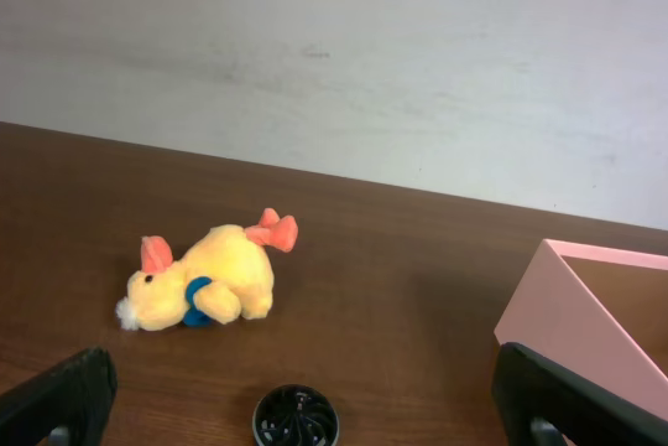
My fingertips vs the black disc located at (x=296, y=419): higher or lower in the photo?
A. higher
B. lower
A
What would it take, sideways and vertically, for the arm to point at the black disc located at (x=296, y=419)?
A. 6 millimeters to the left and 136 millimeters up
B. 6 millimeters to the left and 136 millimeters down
B
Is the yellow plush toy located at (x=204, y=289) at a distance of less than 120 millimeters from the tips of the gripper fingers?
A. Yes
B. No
B
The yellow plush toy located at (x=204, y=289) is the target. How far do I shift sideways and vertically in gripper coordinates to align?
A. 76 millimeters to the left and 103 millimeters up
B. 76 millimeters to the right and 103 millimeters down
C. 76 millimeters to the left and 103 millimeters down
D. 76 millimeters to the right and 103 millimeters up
C
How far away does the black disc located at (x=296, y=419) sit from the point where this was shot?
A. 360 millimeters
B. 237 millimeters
B
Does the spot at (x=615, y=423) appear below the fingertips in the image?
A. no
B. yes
B
